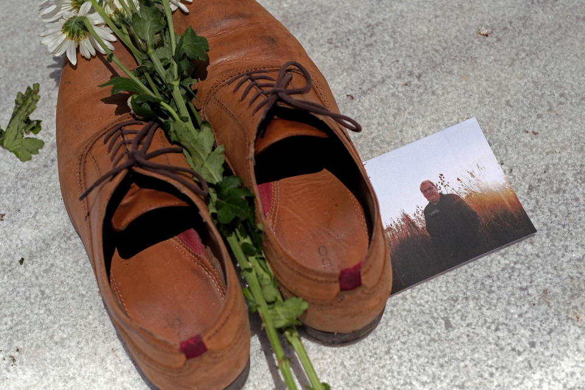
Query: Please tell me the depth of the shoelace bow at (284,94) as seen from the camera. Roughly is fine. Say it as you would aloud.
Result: forty-six centimetres
